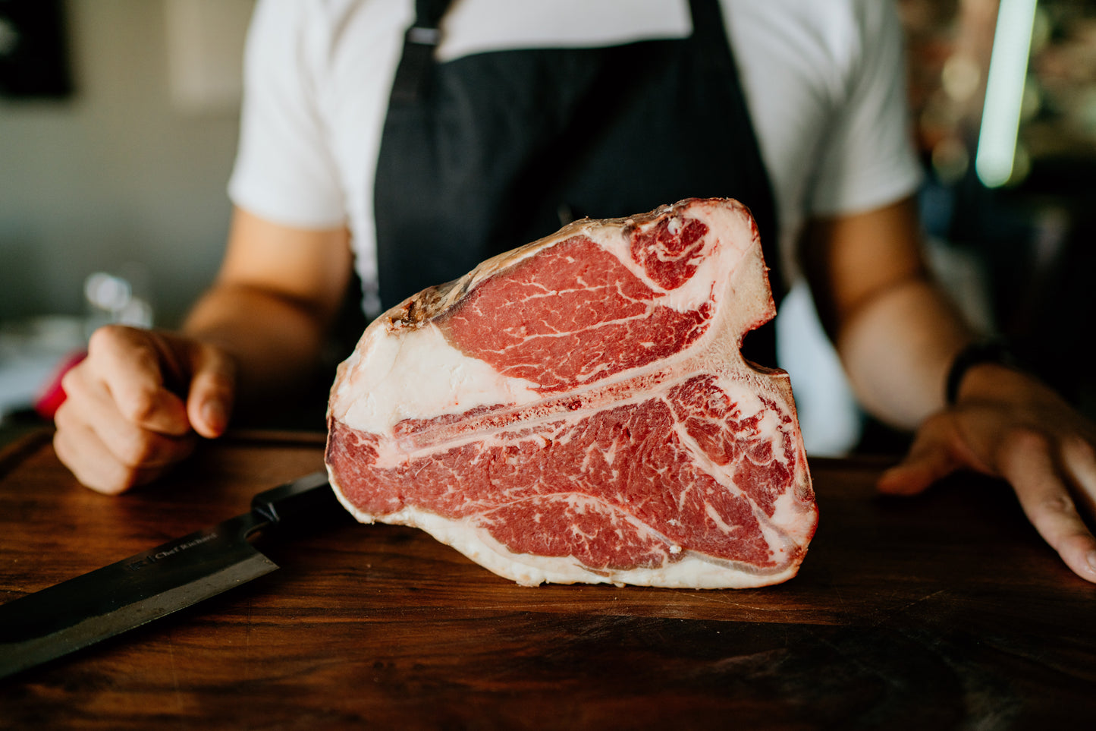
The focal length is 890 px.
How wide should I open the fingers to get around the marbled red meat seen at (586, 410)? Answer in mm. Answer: It's about 214 millimetres across.
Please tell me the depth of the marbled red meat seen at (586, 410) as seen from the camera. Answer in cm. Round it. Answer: I'd say 42 centimetres.
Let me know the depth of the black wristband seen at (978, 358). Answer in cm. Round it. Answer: The black wristband seen at (978, 358) sits about 55 centimetres away.
